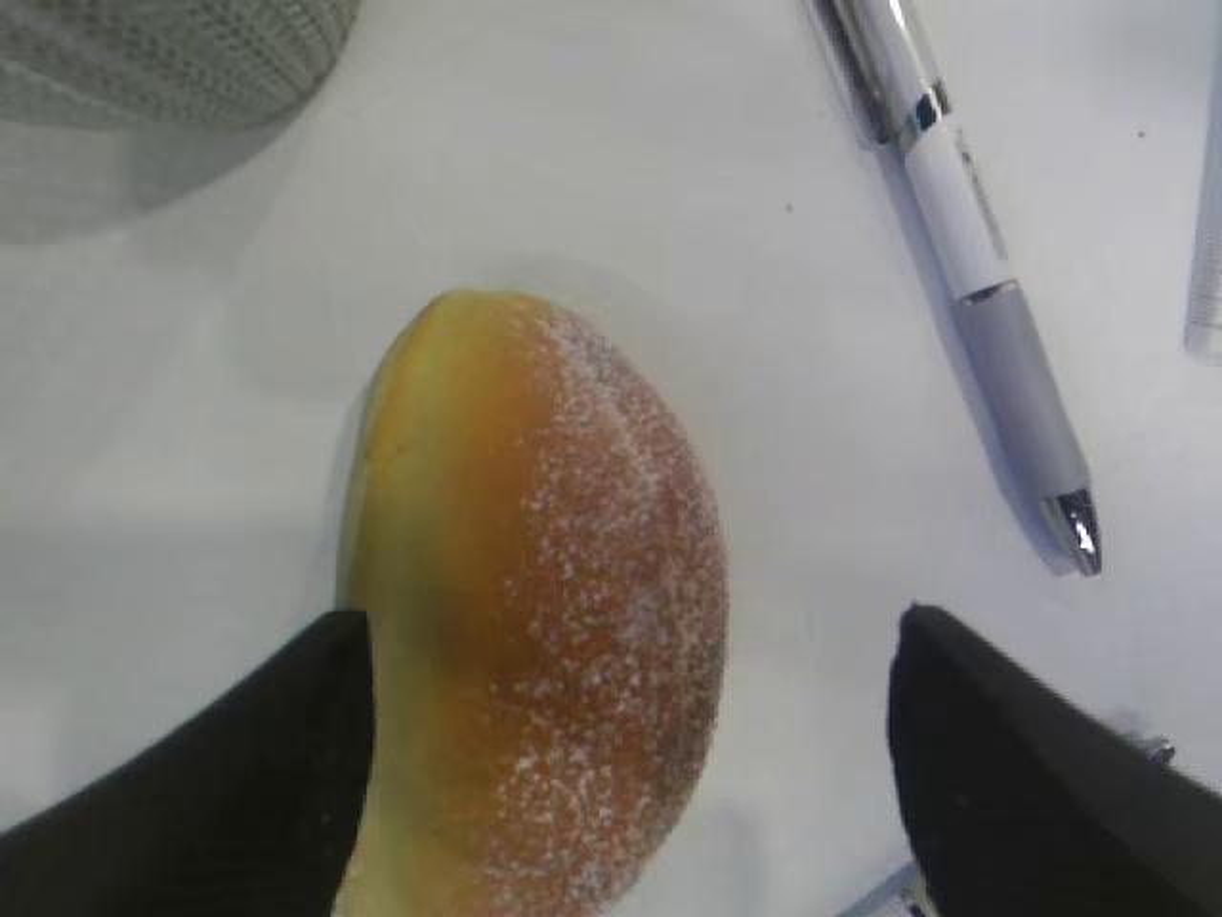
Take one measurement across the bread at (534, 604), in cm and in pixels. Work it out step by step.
Real size ≈ 6.1 cm
Edges: (342, 604), (726, 604)
Apparent size = 726 − 342 = 384 px
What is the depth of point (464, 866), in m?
0.133
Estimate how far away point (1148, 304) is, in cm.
18.1
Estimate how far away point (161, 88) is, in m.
0.159
